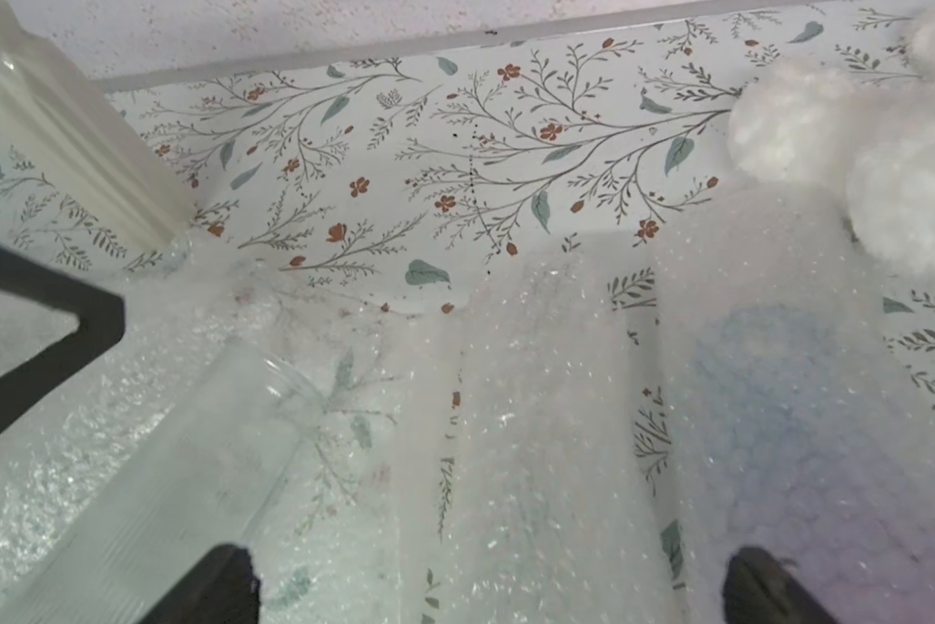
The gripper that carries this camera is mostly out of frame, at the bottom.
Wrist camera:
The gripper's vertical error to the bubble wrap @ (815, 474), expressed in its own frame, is 7 cm down.
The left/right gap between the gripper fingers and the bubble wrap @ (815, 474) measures 11 cm right.
